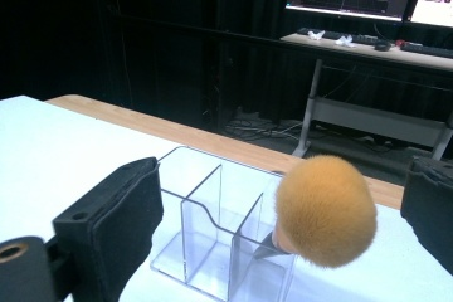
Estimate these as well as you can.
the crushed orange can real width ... not in this picture
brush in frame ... yes
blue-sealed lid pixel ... not visible
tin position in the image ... tin not found
